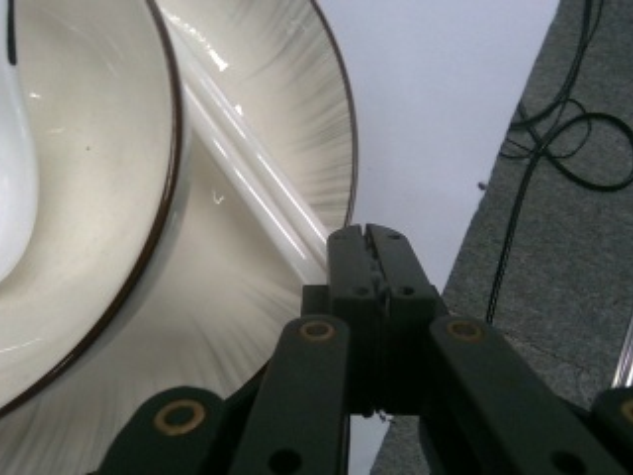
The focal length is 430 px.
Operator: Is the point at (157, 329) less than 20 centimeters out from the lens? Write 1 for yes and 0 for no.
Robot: 1
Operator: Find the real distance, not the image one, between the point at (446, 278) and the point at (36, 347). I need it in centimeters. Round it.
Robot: 13 centimeters
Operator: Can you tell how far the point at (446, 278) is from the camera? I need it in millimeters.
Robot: 158 millimeters
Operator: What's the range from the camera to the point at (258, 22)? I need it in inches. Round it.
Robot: 6 inches
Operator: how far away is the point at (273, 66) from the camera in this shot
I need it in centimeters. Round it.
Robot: 14 centimeters
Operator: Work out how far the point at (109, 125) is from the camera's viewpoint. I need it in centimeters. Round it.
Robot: 13 centimeters
